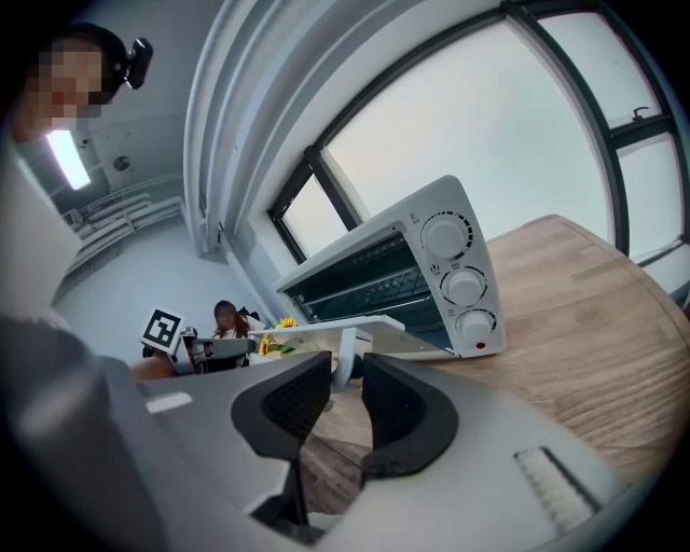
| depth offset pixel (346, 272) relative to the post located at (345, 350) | 166 mm |
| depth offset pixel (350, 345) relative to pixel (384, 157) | -774 mm |
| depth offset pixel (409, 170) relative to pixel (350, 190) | -272 mm |
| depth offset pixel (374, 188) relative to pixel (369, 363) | 929 mm |
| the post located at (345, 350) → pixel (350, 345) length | 5 mm |
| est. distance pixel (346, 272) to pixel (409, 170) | 913 mm |
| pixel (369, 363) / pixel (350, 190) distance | 1221 mm |
